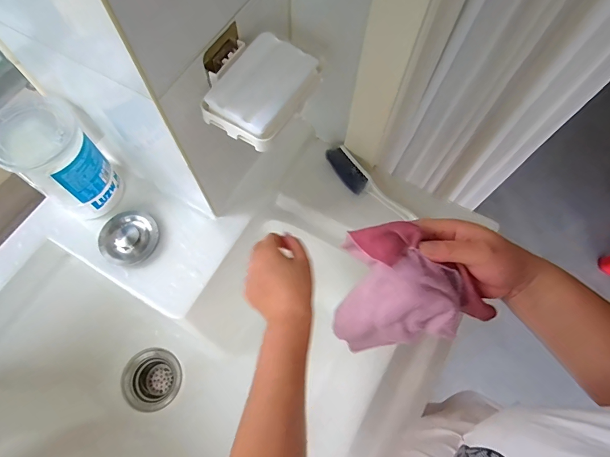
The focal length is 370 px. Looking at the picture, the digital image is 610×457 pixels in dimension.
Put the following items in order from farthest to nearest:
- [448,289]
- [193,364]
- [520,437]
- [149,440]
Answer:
1. [193,364]
2. [149,440]
3. [448,289]
4. [520,437]

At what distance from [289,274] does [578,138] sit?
7.229 feet

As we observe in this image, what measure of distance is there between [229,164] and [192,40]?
0.174 metres

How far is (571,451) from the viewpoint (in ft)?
0.745

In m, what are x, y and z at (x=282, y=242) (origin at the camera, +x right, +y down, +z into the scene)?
(-0.030, 0.018, 0.471)

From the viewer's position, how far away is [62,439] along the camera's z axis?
0.574 metres

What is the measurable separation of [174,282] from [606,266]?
1708 mm

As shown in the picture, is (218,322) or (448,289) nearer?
(448,289)

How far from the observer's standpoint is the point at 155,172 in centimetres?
55.7

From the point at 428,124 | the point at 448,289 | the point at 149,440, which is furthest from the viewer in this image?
the point at 428,124

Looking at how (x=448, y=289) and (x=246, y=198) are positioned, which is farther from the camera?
(x=246, y=198)

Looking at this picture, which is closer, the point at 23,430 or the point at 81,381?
the point at 23,430

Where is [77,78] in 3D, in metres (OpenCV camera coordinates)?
(-0.286, -0.189, 0.449)

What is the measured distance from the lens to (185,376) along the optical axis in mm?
698

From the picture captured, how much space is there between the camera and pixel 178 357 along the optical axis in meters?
0.709

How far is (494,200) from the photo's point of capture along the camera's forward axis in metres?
1.533

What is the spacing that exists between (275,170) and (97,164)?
258 mm

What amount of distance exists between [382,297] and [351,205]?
0.323 metres

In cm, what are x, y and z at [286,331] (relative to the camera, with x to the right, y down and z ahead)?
(-2.0, 11.0, 39.0)

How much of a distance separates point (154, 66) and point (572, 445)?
0.548m

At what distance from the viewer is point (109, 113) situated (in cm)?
48.6

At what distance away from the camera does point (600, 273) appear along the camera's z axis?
151.5 centimetres

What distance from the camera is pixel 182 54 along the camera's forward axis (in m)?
0.470
